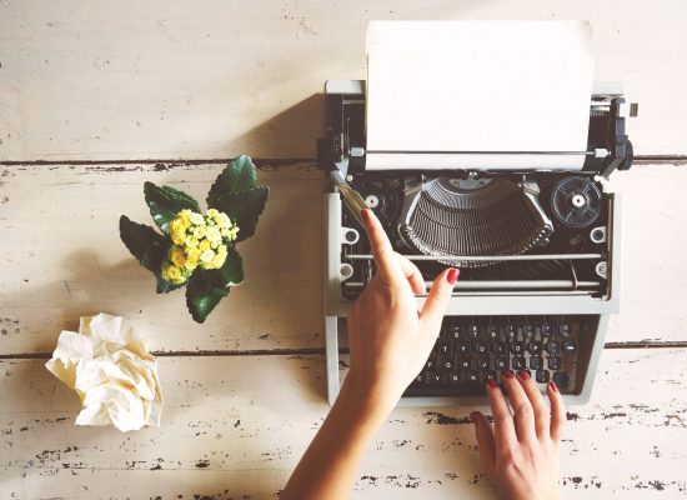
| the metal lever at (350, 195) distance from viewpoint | 84 cm |
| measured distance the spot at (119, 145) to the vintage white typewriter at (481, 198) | 39 cm |
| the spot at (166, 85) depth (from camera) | 98 cm |
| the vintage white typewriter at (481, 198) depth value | 92 cm |
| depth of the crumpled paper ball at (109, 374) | 94 cm |
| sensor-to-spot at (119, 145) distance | 99 cm |
